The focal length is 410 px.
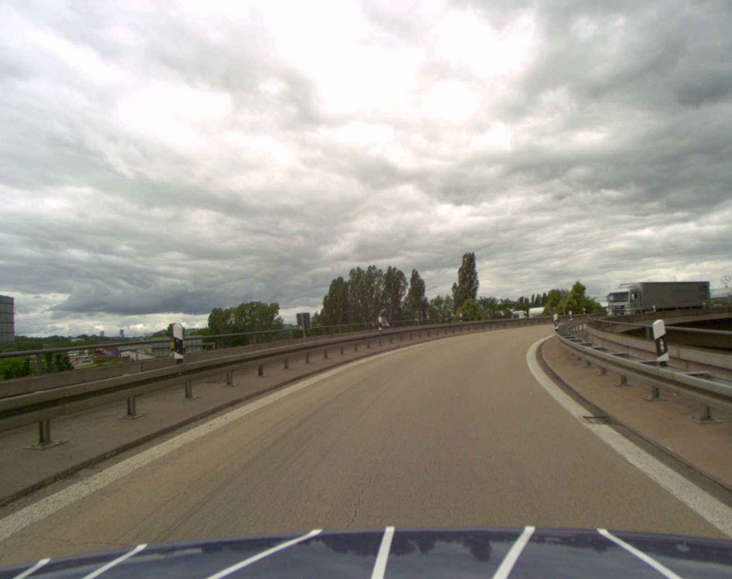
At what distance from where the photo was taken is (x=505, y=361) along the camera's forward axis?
13.2 meters

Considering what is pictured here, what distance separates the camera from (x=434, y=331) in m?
27.4

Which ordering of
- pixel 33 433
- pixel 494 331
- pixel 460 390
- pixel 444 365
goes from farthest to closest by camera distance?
pixel 494 331 > pixel 444 365 > pixel 460 390 > pixel 33 433

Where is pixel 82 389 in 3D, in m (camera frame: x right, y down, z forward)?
(-4.24, 1.52, 6.42)

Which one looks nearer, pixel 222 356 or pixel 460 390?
pixel 460 390

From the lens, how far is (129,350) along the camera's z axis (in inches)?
297

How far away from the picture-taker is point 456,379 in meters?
9.99

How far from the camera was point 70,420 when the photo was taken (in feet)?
15.6

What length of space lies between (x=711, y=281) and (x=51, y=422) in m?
62.4

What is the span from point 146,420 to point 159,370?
1.63 meters

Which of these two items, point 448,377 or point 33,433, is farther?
point 448,377

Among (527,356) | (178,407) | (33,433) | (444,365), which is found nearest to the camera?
(33,433)

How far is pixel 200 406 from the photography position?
7.32 metres

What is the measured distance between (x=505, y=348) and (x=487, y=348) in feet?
2.55

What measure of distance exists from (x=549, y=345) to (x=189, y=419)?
15.2 metres

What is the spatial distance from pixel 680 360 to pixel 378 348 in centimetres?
1247

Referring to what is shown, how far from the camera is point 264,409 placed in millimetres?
7334

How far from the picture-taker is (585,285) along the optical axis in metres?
52.0

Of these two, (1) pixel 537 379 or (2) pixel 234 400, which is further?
(1) pixel 537 379

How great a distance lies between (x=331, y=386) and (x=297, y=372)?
2.21 metres

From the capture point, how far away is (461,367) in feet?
39.8

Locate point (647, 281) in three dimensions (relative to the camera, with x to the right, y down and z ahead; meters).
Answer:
(30.58, -0.85, 43.07)

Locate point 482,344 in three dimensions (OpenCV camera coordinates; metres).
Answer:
(5.74, 2.66, 19.57)
